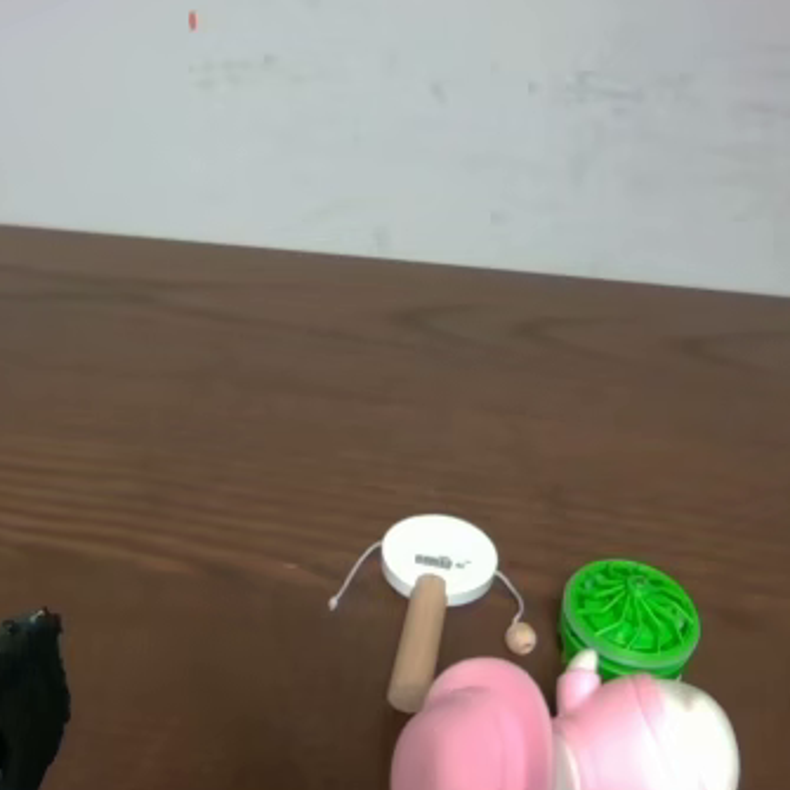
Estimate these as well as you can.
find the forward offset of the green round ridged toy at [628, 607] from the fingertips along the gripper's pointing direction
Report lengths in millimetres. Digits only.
154

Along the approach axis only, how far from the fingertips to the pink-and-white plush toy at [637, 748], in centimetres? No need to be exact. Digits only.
8

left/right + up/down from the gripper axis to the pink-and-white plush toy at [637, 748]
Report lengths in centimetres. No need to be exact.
6 right, 12 down

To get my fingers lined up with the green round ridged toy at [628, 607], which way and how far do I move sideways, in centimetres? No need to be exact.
8 right

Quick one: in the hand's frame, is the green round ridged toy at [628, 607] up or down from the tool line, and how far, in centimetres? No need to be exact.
13 down

